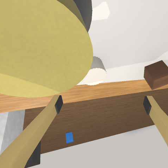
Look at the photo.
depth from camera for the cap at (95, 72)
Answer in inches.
5.4 inches
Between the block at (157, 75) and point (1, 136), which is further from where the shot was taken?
point (1, 136)
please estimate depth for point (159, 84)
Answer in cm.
17.2 centimetres
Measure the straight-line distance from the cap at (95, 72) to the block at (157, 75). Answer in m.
0.100 metres
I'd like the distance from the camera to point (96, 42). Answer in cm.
13.1 centimetres
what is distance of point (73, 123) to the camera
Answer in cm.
255.6 centimetres
